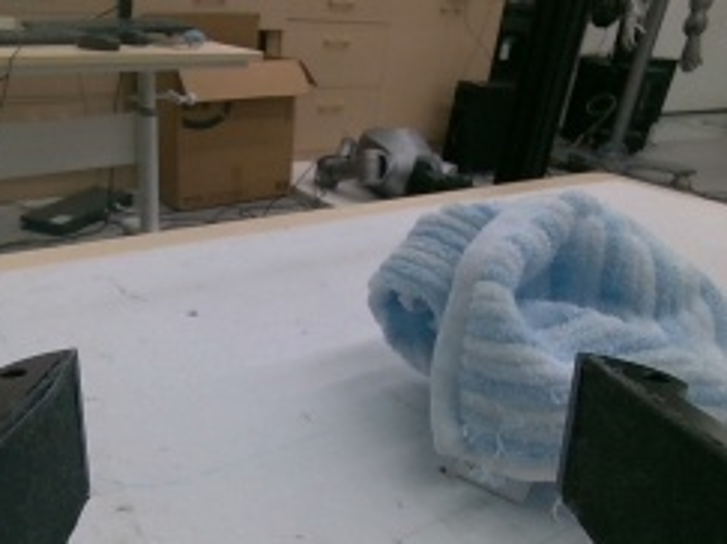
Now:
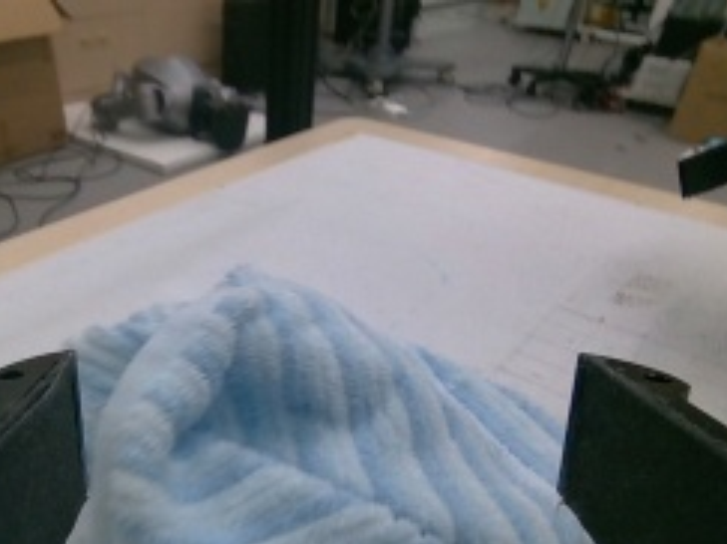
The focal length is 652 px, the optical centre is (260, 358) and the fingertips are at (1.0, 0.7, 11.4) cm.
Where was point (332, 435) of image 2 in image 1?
[638, 319]
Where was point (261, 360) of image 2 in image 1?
[589, 246]
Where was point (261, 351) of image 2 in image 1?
[592, 238]
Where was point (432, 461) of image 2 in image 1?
out of view
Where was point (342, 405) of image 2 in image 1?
[652, 298]
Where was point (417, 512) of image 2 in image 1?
[719, 381]
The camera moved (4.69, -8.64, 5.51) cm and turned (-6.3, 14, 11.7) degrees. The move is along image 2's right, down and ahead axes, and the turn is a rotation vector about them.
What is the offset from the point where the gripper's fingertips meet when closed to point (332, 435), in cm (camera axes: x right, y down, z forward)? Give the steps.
Same point in image 1: (638, 319)
Lens distortion: small
With the camera's turn undone = (638, 319) rotated by (6.3, -14, -11.7) degrees = (433, 199)
Disparity in y = 199 - 435 = -236 px
Pixels from centre = 199 - 358 = -159 px
Depth = (focal length × move down - pixels from centre × move ahead) / disparity = (652 × (-8.64) - (-159) × 5.51) / (-236) = (-5633.28 - (-876.09)) / (-236) = -4757.19 / (-236) = 20.2 cm
Right of the camera = (x - centre x) × depth / focal length = (332 - 260) × 20.2 / 652 = 2.2 cm
Down from the camera = (y - centre y) × depth / focal length = (435 - 358) × 20.2 / 652 = 2.4 cm
Offset = (right, down, depth) - fingertips = (2.2, 2.4, 20.2) - (1.0, 0.7, 11.4) = (1.2, 1.7, 8.8) cm
Would the fingertips close on that exact spot? no
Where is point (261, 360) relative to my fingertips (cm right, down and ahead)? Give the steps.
Same point in image 1: (589, 246)
Lens distortion: small
With the camera's turn undone = (589, 246) rotated by (6.3, -14, -11.7) degrees = (381, 137)
Disparity in y = 137 - 360 = -223 px
Pixels from centre = 137 - 358 = -221 px
Depth = (focal length × move down - pixels from centre × move ahead) / disparity = (652 × (-8.64) - (-221) × 5.51) / (-223) = (-5633.28 - (-1217.71)) / (-223) = -4415.57 / (-223) = 19.8 cm
Right of the camera = (x - centre x) × depth / focal length = (261 - 260) × 19.8 / 652 = 0.0 cm
Down from the camera = (y - centre y) × depth / focal length = (360 - 358) × 19.8 / 652 = 0.1 cm
Offset = (right, down, depth) - fingertips = (0.0, 0.1, 19.8) - (1.0, 0.7, 11.4) = (-1.0, -0.6, 8.4) cm
Would the fingertips close on that exact spot? no
